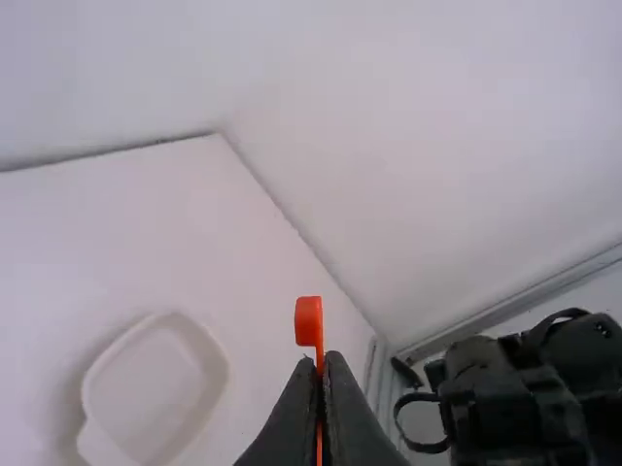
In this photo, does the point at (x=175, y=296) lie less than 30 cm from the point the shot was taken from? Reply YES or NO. NO
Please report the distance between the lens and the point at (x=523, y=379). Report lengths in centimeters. It's 20.4 cm away.
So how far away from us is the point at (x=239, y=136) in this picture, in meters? The point at (x=239, y=136) sits about 0.992 m away.
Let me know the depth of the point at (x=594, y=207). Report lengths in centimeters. About 84.3 cm from the camera.
